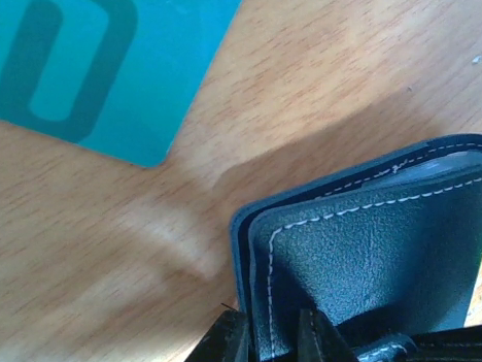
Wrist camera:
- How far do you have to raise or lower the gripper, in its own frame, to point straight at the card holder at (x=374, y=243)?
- Up: 0.02 m
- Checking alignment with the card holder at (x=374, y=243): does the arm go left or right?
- Right
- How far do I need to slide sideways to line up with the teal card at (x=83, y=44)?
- Left: 0.03 m
